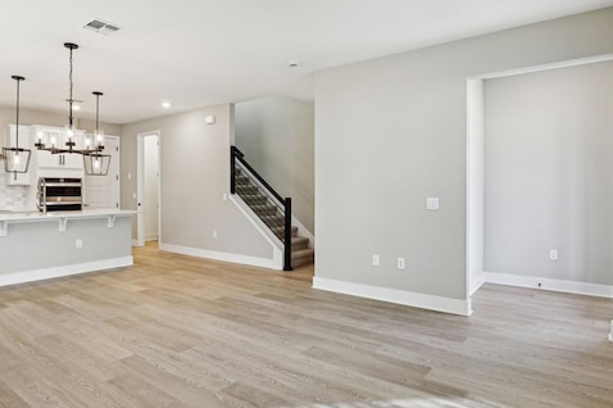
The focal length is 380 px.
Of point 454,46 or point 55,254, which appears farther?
point 55,254

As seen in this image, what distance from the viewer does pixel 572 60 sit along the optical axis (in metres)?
3.38

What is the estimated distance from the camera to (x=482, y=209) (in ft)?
17.5

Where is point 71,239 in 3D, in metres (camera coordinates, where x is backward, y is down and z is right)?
(-5.97, 0.54, -3.64)

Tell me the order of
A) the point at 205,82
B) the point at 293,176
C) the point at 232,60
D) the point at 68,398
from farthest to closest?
the point at 293,176 → the point at 205,82 → the point at 232,60 → the point at 68,398

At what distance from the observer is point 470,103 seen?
13.3ft

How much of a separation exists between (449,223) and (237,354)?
2.49 metres

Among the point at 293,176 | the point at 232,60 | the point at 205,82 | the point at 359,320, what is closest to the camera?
the point at 359,320

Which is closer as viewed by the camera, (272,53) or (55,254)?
(272,53)

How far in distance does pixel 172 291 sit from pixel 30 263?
232cm

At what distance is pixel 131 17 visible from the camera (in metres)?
3.38

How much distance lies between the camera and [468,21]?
346 cm

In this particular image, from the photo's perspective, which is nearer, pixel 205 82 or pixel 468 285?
pixel 468 285

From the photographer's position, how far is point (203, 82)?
5.59 m

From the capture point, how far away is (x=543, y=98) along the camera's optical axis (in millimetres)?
4890

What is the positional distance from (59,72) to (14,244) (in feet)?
8.09

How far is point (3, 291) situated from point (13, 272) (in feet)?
1.61

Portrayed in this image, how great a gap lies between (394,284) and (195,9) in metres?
3.49

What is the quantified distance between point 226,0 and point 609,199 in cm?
478

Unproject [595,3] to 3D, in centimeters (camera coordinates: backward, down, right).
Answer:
(-312, -167, 240)

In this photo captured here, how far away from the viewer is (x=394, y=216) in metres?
4.45

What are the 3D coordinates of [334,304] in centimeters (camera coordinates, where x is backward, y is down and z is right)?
(-441, 114, 31)

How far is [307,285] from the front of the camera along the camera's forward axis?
531 cm
